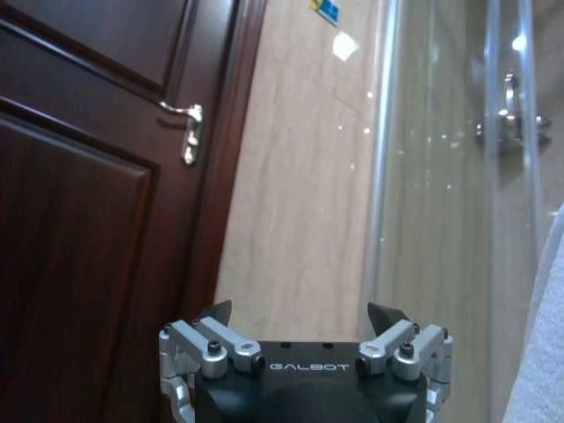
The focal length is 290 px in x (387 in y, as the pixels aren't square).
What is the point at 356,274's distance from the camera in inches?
38.71

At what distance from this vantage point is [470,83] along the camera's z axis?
1447mm

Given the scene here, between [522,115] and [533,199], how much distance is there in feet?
1.018

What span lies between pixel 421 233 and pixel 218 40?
0.929 metres

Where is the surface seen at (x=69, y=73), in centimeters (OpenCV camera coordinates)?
(-55.7, -27.3, 72.5)

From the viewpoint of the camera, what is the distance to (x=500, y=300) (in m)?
1.324

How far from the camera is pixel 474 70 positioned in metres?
1.481

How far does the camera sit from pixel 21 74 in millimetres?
678

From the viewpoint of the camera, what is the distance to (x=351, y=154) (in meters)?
1.033

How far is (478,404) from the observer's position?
46.01 inches

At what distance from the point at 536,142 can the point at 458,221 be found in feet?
1.667

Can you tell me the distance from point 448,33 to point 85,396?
5.914 feet

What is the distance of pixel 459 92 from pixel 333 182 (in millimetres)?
878

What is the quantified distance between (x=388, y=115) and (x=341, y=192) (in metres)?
0.332

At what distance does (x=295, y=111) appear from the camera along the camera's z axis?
935 millimetres

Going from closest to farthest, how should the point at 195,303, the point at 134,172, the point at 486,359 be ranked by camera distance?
the point at 195,303 < the point at 134,172 < the point at 486,359

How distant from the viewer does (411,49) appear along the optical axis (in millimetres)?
1243

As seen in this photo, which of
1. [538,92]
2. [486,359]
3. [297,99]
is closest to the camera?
[297,99]

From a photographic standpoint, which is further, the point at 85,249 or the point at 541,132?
the point at 541,132

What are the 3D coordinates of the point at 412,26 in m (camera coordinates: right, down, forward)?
(0.562, -0.631, 1.269)

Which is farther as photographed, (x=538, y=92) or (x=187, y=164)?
(x=538, y=92)

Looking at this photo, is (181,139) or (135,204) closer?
(135,204)

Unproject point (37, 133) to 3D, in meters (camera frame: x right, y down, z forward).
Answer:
(-0.601, -0.148, 0.683)
